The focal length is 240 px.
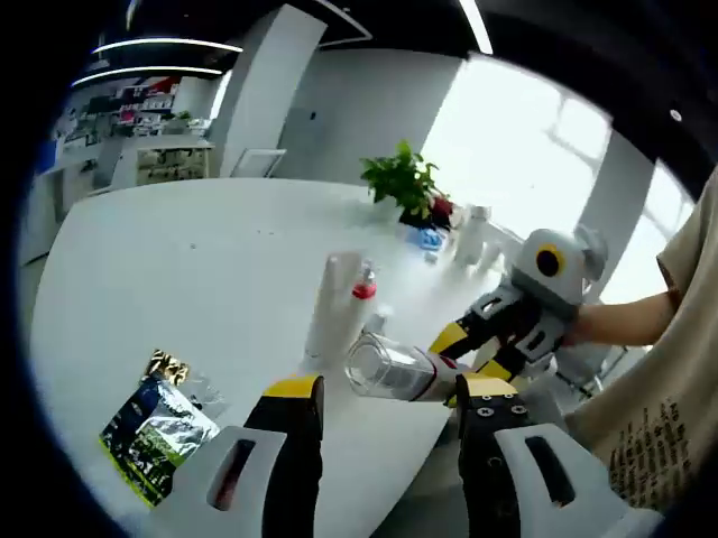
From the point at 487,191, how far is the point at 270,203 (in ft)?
6.63

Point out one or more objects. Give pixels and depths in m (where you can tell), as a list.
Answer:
- white table (168, 270)
- potted plant (406, 186): 0.969 m
- foil packet (152, 421)

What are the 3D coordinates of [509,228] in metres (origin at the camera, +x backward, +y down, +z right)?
(-2.070, -0.465, 1.255)

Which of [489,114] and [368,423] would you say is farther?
[489,114]

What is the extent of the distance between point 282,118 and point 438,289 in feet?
8.92

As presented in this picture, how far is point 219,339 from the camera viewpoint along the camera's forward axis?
0.28 meters

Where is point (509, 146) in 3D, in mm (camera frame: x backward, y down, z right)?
(-1806, -1247, 1231)

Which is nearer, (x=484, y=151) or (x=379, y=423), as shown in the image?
(x=379, y=423)

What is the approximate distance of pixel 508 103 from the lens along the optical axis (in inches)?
64.55

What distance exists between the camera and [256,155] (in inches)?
37.35

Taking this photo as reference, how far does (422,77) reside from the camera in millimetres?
1899

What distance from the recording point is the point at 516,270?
0.664 feet

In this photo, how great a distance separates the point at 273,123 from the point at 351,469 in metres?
2.98

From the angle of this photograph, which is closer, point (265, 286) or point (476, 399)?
point (476, 399)

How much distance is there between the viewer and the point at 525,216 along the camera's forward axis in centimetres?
195.6

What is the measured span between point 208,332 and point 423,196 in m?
0.95

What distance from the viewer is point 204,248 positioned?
16.45 inches

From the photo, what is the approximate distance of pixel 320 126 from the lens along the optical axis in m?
2.55
